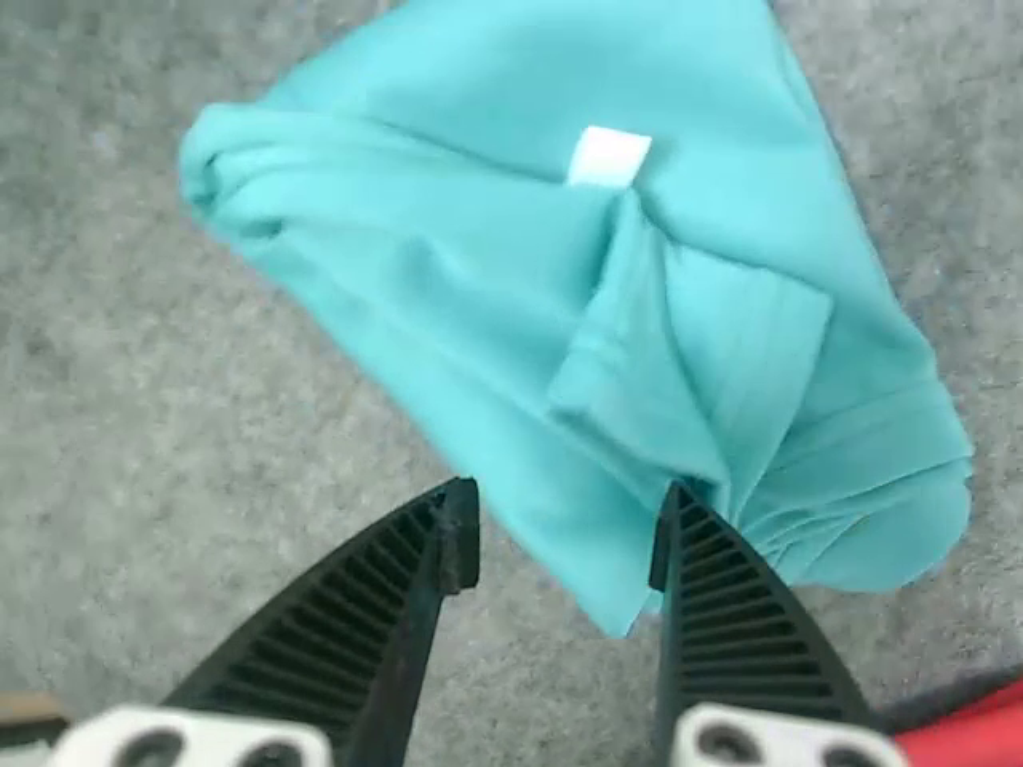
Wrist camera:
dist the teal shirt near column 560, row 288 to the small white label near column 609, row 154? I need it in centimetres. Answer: Roughly 3.7 cm.
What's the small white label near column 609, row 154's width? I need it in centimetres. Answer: Close to 1.5 cm.
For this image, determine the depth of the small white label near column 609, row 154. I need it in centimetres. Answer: About 16.4 cm.
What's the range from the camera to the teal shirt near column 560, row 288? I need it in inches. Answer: Looks like 5.9 in.
